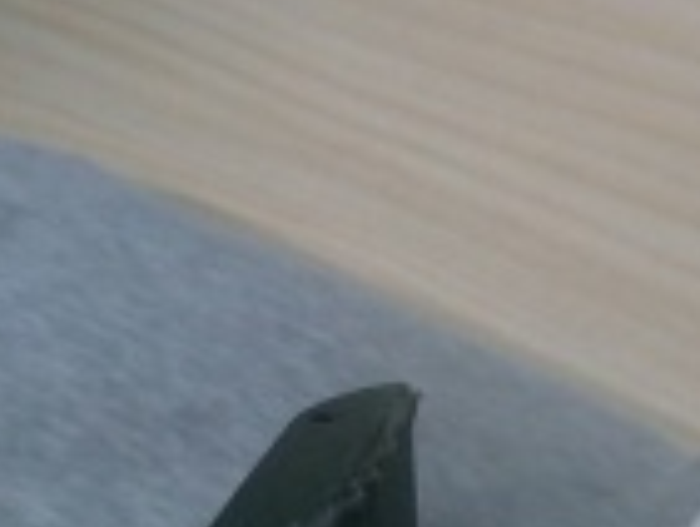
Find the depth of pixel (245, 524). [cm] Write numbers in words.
eight centimetres
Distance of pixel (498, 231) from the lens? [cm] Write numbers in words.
eighteen centimetres
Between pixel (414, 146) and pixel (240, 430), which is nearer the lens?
pixel (240, 430)
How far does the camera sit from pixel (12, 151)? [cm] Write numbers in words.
twenty-two centimetres
